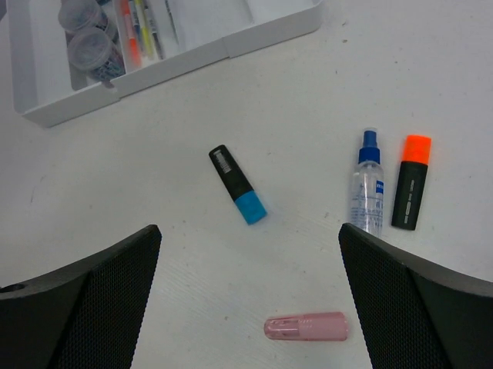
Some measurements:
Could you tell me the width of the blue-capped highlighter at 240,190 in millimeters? Something like 26mm.
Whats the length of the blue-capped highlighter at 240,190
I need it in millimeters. close to 104mm
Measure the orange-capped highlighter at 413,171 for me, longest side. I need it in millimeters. Roughly 105mm.
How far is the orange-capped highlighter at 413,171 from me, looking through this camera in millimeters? Approximately 325mm.
